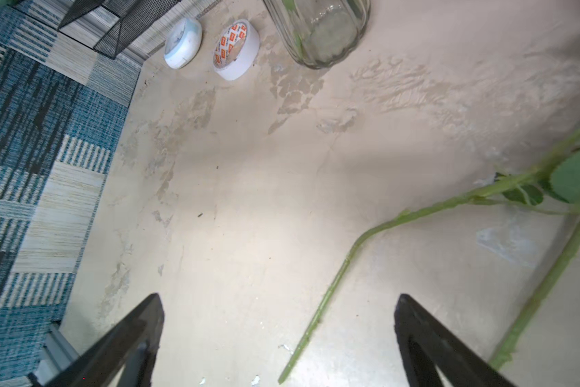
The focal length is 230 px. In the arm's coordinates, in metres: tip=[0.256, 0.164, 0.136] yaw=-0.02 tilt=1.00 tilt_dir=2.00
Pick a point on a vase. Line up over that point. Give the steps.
Vase: pixel (334, 1)
Spot straight below the gripper: (372, 298)
Error right in the image ≈ 0.013 m (as if seen from straight overhead; perspective puts the point's pixel left of the landing spot)
Error up in the image ≈ 0.267 m
Image right, in the arm's axes = (cos(yaw), sin(yaw)) = (cos(-0.02), sin(-0.02)) = (1.000, -0.020)
Image up, in the arm's axes = (-sin(yaw), cos(yaw)) = (0.020, 1.000)
Move = error right × image right + error up × image up = 0.013 × (1.000, -0.020) + 0.267 × (0.020, 1.000) = (0.018, 0.267) m
New position = tip + move = (0.256, 0.164) + (0.018, 0.267) = (0.274, 0.431) m
Length of the move = √(0.018² + 0.267²) = 0.268 m
Lined up before moving (within 0.02 m)? 0.268 ≥ 0.02, so no
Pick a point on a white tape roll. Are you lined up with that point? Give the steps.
White tape roll: pixel (236, 48)
Spot straight below the gripper: (372, 298)
Error right in the image ≈ -0.170 m
Error up in the image ≈ 0.354 m
Image right, in the arm's axes = (cos(yaw), sin(yaw)) = (cos(-0.02), sin(-0.02)) = (1.000, -0.020)
Image up, in the arm's axes = (-sin(yaw), cos(yaw)) = (0.020, 1.000)
Move = error right × image right + error up × image up = -0.170 × (1.000, -0.020) + 0.354 × (0.020, 1.000) = (-0.163, 0.357) m
New position = tip + move = (0.256, 0.164) + (-0.163, 0.357) = (0.093, 0.521) m
Length of the move = √((-0.163)² + 0.357²) = 0.392 m
Lined up (within 0.02 m)? 0.392 ≥ 0.02, so no
